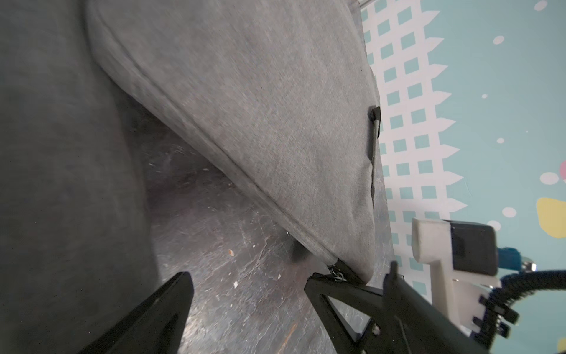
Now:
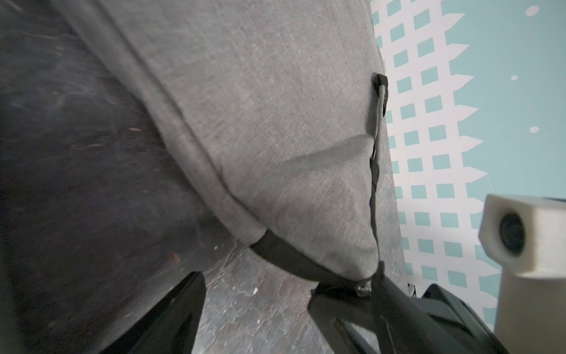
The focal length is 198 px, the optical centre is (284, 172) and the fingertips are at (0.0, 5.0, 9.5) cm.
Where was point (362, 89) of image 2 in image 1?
[361, 125]
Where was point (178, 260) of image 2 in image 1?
[233, 255]
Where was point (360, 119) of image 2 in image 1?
[362, 150]
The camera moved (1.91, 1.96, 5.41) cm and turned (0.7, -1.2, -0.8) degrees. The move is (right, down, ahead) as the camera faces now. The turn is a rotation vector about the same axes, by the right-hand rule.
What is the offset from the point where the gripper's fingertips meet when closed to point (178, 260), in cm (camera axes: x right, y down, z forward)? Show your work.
Same point in image 1: (233, 255)
Lens distortion: small
With the camera's turn undone = (233, 255) rotated by (-0.7, 1.2, 0.8) degrees = (236, 257)
Parallax in x = 236 − 178 = 58 px
Pixels from centre = 236 − 284 = -48 px
Depth = (focal length × move right − pixels from centre × move ahead) ÷ parallax = (198 × 1.91 − (-48) × 5.41) ÷ 58 = (378.18 − (-259.68)) ÷ 58 = 637.86 ÷ 58 = 11.0 cm
Right of the camera ≈ -5.9 cm
Down from the camera ≈ 4.6 cm
Offset = (right, down, depth) − fingertips = (-5.9, 4.6, 11.0) − (0.0, 5.0, 9.5) = (-5.9, -0.4, 1.5) cm
If I closed now, would that point be between the fingertips? no
